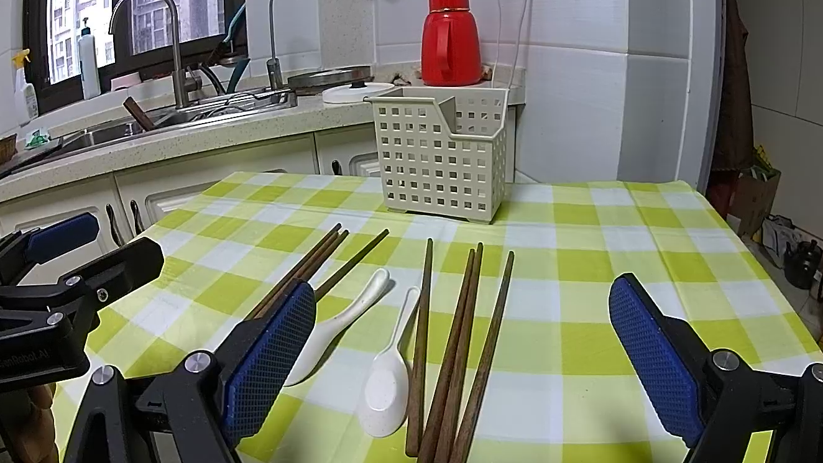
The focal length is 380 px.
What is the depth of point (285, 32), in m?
1.08
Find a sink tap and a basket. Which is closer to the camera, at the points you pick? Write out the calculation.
Sink tap: pixel (176, 81), depth: about 85.1 cm
Basket: pixel (442, 140), depth: about 42.2 cm
Comparison: 42.2 < 85.1
Answer: basket
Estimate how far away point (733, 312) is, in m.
0.27
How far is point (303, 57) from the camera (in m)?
1.13
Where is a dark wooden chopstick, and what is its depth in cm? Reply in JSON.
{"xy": [460, 453], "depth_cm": 18.0}
